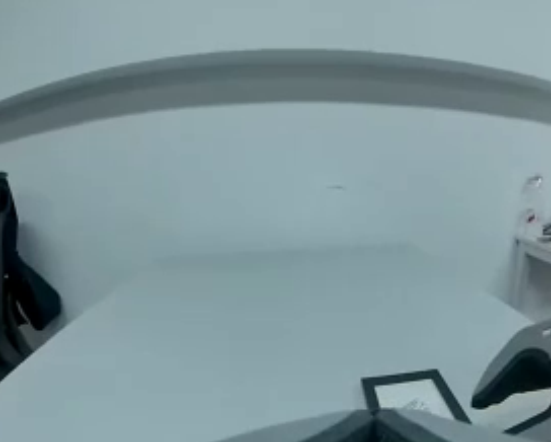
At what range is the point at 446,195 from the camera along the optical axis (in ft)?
3.88

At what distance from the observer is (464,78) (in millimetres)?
1103

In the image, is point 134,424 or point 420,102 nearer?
point 134,424

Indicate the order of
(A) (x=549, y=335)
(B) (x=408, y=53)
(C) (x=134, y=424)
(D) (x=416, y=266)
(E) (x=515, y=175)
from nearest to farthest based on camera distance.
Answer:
(A) (x=549, y=335) < (C) (x=134, y=424) < (D) (x=416, y=266) < (B) (x=408, y=53) < (E) (x=515, y=175)

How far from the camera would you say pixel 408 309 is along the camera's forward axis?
0.60 m

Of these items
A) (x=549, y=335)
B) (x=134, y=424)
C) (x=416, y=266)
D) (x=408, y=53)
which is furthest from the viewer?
(x=408, y=53)

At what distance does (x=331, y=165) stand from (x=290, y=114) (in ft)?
0.85

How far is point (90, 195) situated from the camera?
139.1 centimetres

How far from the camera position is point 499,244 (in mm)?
1169

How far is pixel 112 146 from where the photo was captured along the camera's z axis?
1.35 metres

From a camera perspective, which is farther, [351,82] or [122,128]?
[122,128]

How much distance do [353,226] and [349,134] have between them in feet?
1.23

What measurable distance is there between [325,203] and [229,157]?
428 millimetres

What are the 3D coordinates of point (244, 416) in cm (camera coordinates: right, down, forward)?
(-5.2, 24.2, 35.0)

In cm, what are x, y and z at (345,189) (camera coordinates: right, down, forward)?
(27.9, -13.3, 123.9)

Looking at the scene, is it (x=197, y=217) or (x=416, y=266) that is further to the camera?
(x=197, y=217)

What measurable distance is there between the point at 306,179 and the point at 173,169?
55.4 cm

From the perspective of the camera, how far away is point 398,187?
120.8 centimetres

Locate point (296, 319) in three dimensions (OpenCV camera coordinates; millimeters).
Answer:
(38, 202, 618)

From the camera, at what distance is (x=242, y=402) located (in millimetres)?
378

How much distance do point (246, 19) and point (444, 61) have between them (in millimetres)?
738

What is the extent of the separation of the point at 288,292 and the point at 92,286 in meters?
1.16

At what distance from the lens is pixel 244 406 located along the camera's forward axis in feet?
1.22
